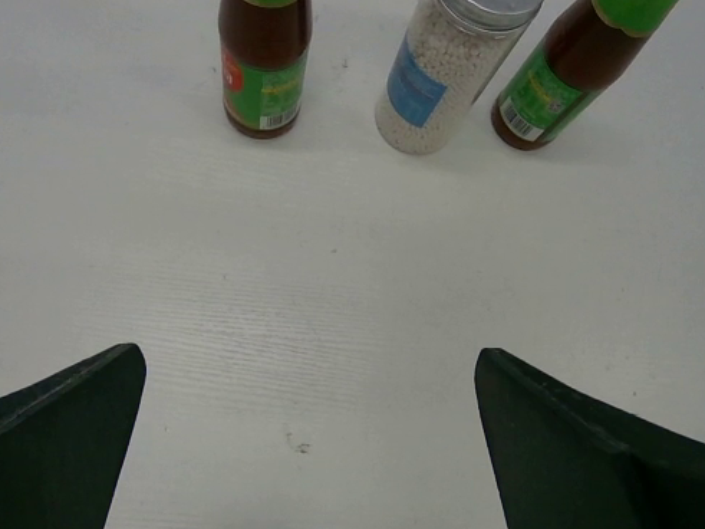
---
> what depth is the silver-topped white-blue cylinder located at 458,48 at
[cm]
29.8cm
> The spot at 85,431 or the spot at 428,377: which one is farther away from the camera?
the spot at 428,377
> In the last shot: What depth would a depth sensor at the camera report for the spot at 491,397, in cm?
13.5cm
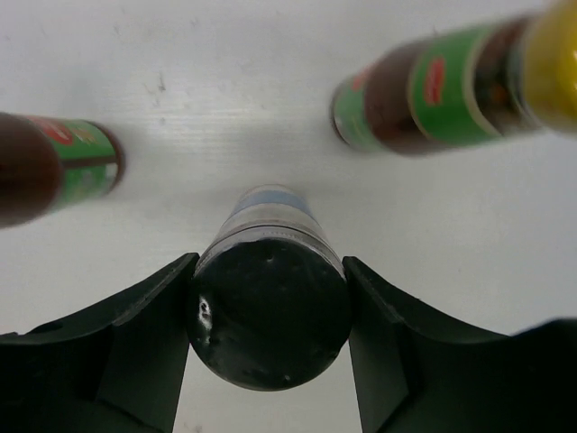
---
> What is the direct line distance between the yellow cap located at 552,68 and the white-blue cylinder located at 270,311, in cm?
9.4cm
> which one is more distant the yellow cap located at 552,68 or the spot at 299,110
the spot at 299,110
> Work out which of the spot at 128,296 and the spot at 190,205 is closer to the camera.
the spot at 128,296
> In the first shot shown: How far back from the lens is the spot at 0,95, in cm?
36.6cm
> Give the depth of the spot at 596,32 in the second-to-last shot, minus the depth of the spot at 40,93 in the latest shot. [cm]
8.7cm
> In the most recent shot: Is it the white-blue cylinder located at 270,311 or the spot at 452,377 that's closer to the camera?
the spot at 452,377
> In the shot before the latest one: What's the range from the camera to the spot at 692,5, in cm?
49.5cm
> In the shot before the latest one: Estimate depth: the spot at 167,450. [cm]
32.3cm
